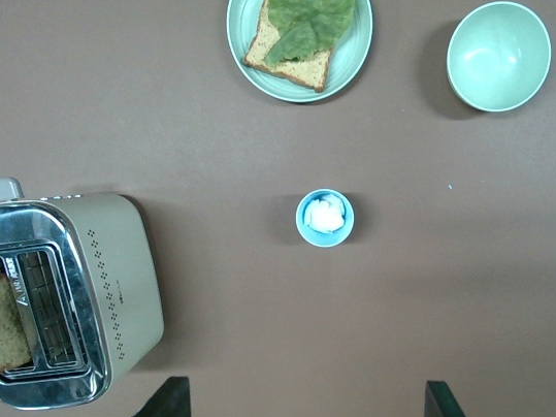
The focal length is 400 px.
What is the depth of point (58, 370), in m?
0.483
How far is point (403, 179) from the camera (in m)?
0.601
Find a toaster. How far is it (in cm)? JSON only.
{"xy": [76, 262], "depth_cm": 45.1}
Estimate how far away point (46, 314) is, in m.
0.475
